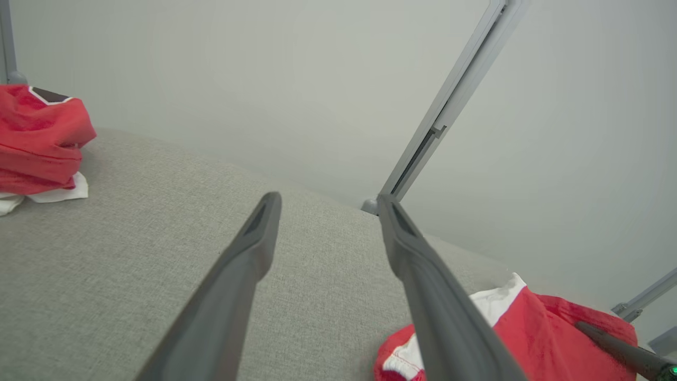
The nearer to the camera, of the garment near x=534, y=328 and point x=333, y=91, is the garment near x=534, y=328.
